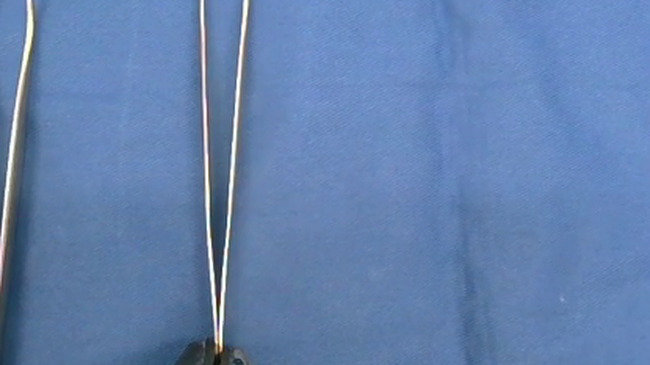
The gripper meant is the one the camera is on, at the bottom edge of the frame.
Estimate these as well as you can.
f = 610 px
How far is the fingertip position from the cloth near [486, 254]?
73 mm.
